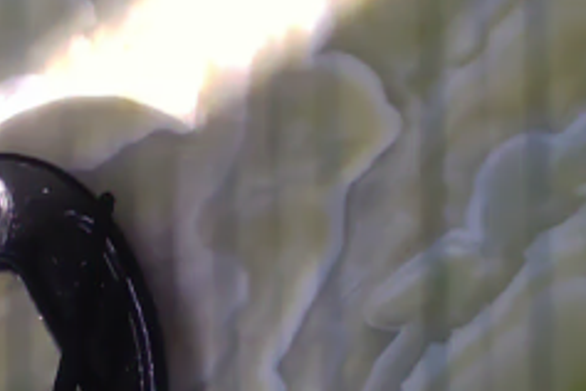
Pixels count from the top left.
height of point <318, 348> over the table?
0.0 cm
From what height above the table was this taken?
41.6 cm
